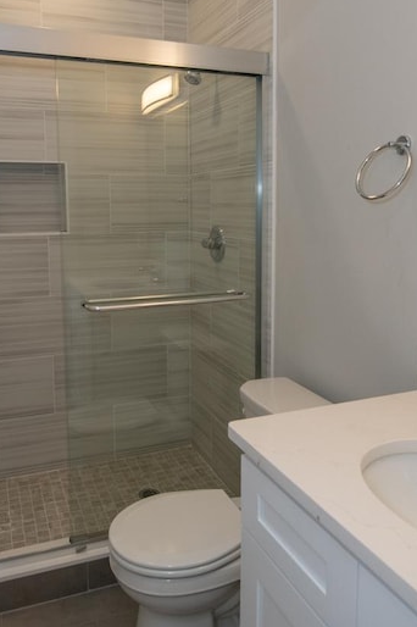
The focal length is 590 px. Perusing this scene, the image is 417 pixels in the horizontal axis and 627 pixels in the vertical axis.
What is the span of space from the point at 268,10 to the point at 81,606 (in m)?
2.23

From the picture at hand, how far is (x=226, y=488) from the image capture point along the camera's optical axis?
2421 mm

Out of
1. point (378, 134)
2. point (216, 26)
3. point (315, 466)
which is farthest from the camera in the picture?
point (216, 26)

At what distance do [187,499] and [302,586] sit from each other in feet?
2.97

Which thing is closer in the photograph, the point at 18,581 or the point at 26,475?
the point at 18,581

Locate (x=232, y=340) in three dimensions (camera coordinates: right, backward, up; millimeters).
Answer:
(98, -2439, -113)

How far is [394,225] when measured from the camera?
1.57 m

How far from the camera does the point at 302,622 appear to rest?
1.01m

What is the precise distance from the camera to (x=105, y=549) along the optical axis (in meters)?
2.20

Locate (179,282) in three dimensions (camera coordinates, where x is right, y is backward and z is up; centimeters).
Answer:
(-12, -239, 12)

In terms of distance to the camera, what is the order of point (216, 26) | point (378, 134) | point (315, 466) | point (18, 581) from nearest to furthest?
1. point (315, 466)
2. point (378, 134)
3. point (18, 581)
4. point (216, 26)

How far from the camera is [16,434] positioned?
293 cm

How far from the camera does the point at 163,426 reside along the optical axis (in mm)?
2511

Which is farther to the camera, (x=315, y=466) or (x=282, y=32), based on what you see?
(x=282, y=32)

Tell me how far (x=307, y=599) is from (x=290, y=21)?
1807 mm

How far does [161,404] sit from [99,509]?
0.48m

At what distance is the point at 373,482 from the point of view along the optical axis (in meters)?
1.09

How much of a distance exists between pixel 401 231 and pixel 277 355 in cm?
86

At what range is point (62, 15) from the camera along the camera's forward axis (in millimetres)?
2743

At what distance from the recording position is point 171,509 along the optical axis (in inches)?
71.7

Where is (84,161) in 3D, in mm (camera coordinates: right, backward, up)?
(-461, -2212, 565)

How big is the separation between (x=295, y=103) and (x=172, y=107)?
503 millimetres

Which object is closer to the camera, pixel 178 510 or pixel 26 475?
pixel 178 510
